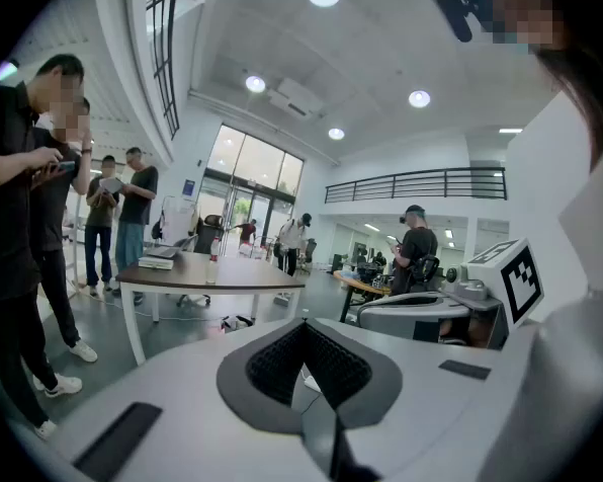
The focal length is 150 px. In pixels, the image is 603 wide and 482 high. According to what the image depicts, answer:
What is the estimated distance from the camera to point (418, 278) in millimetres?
1161

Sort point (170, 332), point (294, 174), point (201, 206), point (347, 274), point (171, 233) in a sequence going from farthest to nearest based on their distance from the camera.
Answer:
point (294, 174) > point (201, 206) > point (171, 233) > point (347, 274) > point (170, 332)

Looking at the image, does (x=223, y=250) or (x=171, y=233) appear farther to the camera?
(x=223, y=250)

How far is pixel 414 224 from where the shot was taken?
1352 millimetres

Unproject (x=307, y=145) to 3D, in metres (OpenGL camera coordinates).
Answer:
(0.203, 3.588, -5.206)

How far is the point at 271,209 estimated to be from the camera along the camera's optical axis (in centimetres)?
552.6

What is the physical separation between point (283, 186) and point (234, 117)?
2.964 m

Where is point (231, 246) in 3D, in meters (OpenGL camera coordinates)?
(-2.372, -0.183, -4.902)

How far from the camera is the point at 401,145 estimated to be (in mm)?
3887

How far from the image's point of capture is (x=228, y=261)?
1.349 metres

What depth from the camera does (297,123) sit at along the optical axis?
469.1 cm

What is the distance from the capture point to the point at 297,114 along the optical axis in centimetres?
416.1

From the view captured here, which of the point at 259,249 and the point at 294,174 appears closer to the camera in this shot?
the point at 259,249

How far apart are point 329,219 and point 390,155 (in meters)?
3.478

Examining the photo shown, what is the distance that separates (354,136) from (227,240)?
18.589 ft

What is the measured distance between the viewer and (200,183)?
389.6 centimetres

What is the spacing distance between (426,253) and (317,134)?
5.790 m

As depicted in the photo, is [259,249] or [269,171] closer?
[259,249]

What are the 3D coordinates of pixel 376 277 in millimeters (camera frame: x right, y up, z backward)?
(845, -414, -1586)

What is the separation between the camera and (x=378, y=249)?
559.3cm

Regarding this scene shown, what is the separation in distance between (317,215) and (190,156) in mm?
4969

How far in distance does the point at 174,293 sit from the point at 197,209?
390.3cm

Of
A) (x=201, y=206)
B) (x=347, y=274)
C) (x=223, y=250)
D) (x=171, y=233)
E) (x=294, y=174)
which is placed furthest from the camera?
(x=294, y=174)
